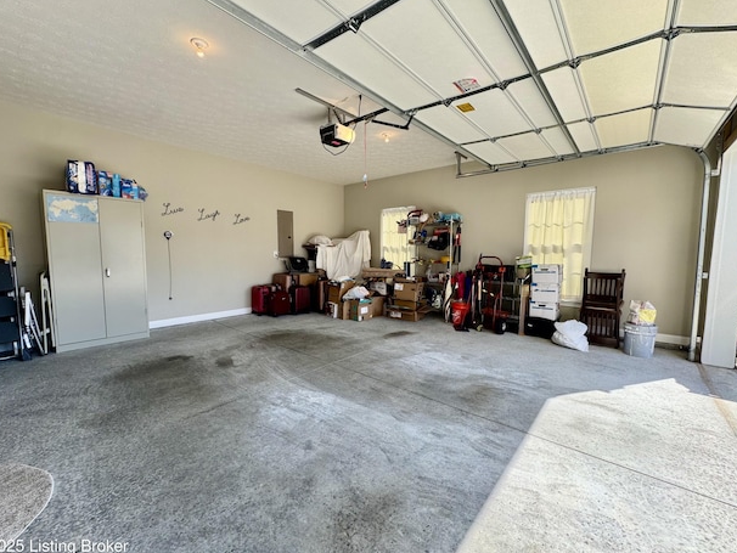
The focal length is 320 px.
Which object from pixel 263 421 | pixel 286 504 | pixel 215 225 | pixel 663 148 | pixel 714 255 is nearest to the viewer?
pixel 286 504

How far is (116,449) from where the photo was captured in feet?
6.82

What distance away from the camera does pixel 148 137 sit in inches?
201

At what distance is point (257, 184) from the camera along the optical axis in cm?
666

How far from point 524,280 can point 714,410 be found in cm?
285

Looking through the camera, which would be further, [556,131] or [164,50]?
[556,131]

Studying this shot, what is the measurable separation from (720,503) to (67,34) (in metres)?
5.62

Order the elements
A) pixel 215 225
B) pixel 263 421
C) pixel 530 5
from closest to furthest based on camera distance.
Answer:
pixel 530 5
pixel 263 421
pixel 215 225

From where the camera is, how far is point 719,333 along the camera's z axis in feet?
12.4

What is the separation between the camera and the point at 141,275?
4.67 meters

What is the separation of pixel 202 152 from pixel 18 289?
11.1ft

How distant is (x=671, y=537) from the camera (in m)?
1.48

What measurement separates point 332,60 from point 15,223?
15.7 feet

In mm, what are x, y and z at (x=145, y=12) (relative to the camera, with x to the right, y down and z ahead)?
(-1717, -2025, 2430)

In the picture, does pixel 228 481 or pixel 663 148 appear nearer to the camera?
pixel 228 481

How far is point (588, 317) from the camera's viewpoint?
483 cm

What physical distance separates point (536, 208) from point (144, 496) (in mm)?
6202

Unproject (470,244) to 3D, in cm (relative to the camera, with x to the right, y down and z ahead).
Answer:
(204, -63, 639)

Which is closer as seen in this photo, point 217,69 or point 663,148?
point 217,69

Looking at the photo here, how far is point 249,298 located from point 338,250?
7.60 ft

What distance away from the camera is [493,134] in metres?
4.17

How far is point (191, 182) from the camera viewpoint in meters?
5.72

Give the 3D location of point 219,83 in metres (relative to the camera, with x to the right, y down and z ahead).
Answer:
(-1.62, -2.09, 3.43)
